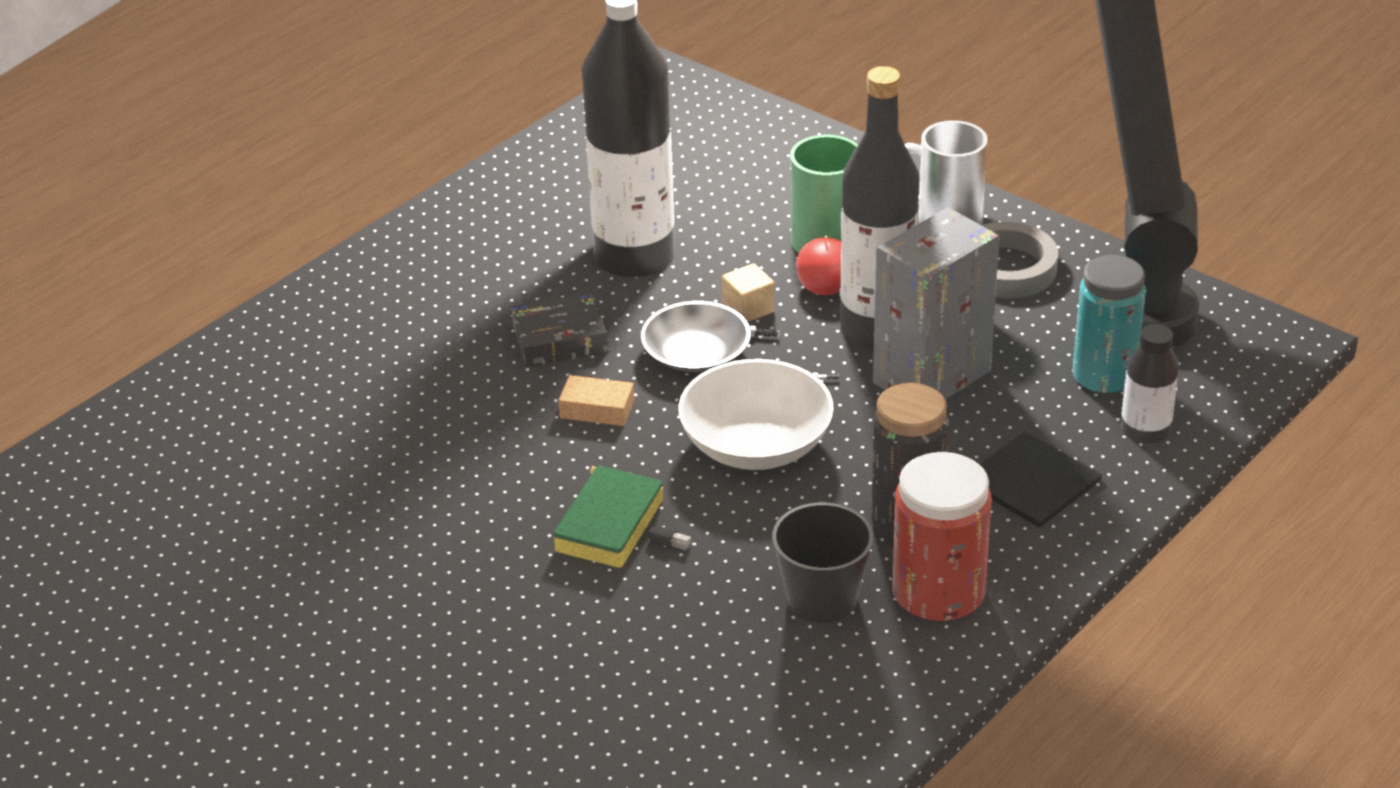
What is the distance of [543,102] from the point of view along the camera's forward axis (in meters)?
4.309

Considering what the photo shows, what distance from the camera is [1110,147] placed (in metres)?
4.145

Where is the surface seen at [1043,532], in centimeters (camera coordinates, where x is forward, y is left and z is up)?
(222.0, -31.9, -12.8)

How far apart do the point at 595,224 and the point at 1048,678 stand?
1009mm

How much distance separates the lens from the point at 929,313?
2285 millimetres

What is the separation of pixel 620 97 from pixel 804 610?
0.593 metres

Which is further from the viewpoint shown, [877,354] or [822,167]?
[822,167]

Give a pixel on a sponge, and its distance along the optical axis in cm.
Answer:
(608, 516), 221.7 cm

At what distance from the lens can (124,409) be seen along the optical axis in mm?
2398

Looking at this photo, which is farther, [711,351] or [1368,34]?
[1368,34]

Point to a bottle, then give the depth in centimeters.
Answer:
[874, 204], 233.3 centimeters

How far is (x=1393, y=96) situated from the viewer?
425.0cm

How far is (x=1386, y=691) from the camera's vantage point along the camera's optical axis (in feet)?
10.244

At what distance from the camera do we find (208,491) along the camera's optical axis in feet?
7.534

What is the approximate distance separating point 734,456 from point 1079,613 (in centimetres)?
35.4

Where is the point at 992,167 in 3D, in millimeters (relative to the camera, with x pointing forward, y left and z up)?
(4106, -502, 389)

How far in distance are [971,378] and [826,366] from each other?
0.147 metres

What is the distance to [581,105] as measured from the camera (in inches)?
111.14

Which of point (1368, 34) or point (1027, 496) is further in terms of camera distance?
point (1368, 34)
